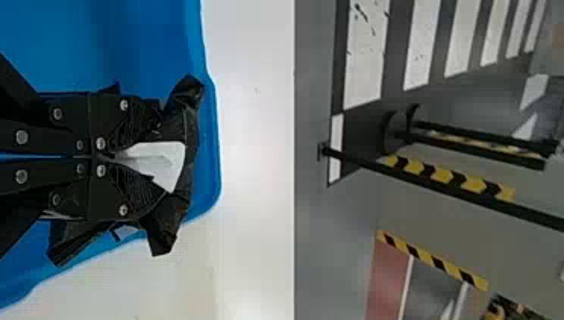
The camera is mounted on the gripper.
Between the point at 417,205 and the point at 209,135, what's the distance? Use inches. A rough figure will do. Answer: 93 inches
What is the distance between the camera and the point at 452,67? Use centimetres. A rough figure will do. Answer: 296 centimetres
